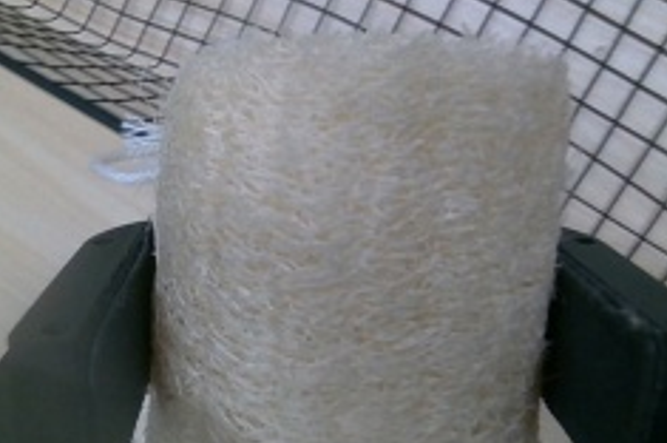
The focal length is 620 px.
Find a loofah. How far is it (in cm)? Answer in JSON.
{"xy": [361, 163], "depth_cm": 7.0}
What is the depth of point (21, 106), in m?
0.272
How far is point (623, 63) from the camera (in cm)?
19.2
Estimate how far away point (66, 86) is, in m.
0.168
